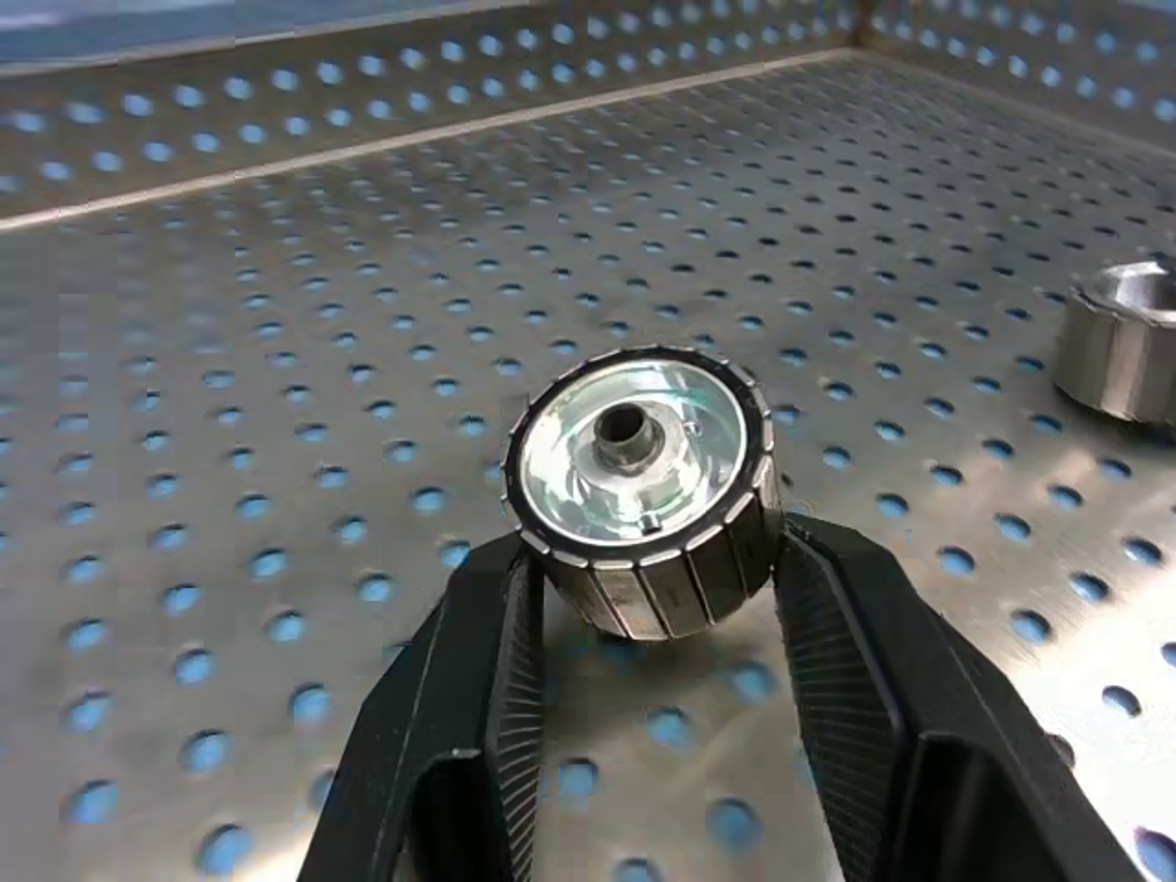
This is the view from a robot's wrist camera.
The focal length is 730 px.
I'd like to know the width of the metal roller at (638, 469). In cm, please. Just the number.
=> 3.4
Depth to the metal roller at (638, 469), please. In cm, please. Just the number.
=> 9.3
